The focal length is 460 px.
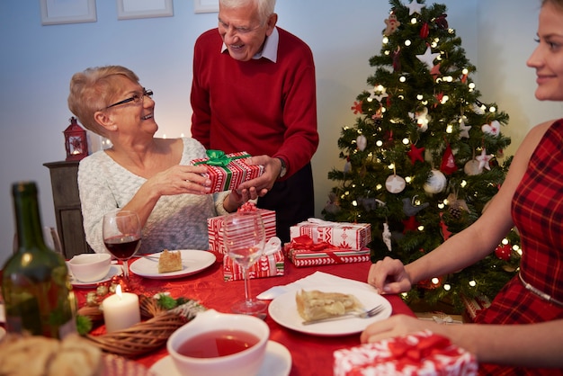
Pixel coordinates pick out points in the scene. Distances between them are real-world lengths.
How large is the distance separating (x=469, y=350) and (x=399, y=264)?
38cm

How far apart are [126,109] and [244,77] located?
0.71 m

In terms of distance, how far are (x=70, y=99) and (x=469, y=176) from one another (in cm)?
236

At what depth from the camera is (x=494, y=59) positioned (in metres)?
3.51

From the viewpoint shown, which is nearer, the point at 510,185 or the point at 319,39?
the point at 510,185

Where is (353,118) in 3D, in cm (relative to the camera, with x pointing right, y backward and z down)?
(61, -388, -59)

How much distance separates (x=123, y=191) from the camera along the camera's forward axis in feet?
6.61

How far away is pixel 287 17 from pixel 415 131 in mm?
1513

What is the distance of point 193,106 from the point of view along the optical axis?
106 inches

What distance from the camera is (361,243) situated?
1.53 meters

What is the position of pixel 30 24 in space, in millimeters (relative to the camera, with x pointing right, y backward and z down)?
(-2095, -3844, -1360)

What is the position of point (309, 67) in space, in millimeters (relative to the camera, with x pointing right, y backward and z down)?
(152, -2475, -649)

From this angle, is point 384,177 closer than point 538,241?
No

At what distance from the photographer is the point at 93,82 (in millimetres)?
2002

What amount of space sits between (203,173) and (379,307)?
2.95ft

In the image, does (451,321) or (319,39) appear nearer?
(451,321)

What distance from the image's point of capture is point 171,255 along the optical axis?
1.45m

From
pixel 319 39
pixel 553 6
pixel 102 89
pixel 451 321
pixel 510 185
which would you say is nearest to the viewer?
pixel 553 6

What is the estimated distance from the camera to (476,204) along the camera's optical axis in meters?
3.04

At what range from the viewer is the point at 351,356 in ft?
2.37

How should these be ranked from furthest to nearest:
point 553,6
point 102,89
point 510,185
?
point 102,89, point 510,185, point 553,6

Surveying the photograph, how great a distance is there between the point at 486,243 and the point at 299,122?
1.25m

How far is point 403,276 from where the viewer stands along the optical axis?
1264mm
